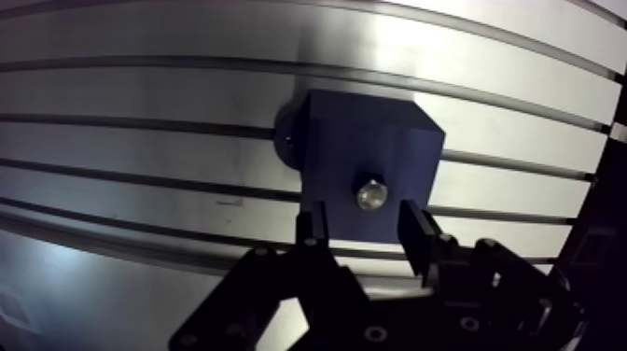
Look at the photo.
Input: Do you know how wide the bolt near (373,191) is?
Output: 1.8 centimetres
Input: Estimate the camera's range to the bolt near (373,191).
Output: 18.7 centimetres
